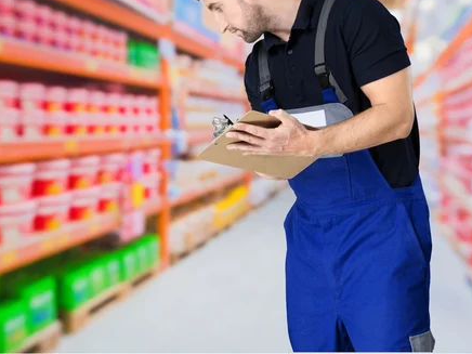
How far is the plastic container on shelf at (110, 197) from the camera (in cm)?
309.7
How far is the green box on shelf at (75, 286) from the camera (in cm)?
275.2
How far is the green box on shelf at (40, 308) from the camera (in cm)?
251.2
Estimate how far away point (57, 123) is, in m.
2.648
